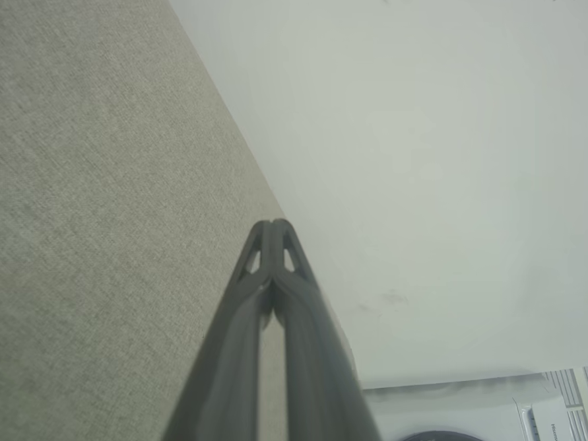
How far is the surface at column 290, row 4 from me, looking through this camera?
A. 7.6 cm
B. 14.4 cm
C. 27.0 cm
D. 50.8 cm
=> D
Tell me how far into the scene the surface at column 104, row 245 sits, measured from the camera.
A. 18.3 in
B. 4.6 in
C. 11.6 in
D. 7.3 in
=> D
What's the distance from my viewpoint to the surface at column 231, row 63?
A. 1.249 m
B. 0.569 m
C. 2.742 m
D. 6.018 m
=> B
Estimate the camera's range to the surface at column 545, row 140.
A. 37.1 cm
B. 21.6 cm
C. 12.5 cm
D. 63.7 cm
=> D
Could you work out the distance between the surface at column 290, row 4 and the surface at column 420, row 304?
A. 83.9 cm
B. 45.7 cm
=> A
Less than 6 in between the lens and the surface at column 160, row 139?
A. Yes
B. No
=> B
